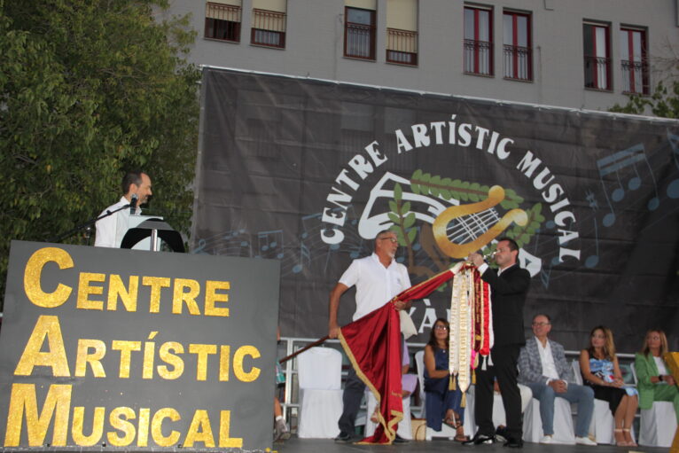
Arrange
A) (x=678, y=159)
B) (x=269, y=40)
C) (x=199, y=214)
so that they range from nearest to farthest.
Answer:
1. (x=199, y=214)
2. (x=678, y=159)
3. (x=269, y=40)

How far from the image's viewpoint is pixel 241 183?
330 inches

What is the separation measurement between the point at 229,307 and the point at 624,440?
5501 mm

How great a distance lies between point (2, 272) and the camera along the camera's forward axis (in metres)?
9.61

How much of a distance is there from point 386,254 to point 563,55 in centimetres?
1119

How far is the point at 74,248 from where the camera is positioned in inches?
164

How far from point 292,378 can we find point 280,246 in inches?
55.7

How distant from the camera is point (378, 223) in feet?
29.0

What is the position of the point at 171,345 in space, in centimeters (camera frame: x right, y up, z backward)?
(-91, -64, -420)

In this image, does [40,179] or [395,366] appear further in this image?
[40,179]

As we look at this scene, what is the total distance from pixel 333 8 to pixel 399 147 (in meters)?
7.80

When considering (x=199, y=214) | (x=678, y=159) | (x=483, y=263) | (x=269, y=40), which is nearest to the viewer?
(x=483, y=263)

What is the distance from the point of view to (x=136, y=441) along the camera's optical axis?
13.2 feet

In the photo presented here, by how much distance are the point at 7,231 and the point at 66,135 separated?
1.46 metres

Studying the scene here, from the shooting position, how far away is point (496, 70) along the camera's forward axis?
16672 millimetres

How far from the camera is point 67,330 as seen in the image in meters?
4.08

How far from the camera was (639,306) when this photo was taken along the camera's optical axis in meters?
9.29

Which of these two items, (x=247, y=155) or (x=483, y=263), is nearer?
(x=483, y=263)

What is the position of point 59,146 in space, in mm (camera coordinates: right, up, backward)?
(-3367, 960, -9359)

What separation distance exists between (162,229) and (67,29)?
20.4ft

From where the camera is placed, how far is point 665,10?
1770 cm

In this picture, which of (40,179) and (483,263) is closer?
(483,263)

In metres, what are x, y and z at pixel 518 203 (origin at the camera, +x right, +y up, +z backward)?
(2.13, 0.28, -9.28)
